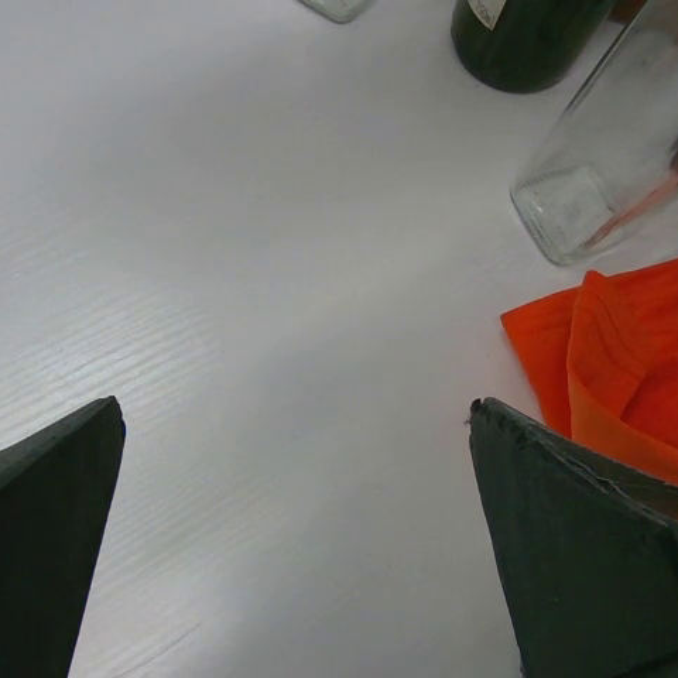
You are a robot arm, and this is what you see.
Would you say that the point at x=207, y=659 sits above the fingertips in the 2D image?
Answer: No.
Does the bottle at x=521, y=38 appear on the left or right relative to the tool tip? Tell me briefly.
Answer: Right!
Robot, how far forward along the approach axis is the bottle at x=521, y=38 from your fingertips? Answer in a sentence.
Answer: I'd say 22.4 cm.
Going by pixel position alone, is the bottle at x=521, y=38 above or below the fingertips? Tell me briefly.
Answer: In the photo, the bottle at x=521, y=38 is above the fingertips.
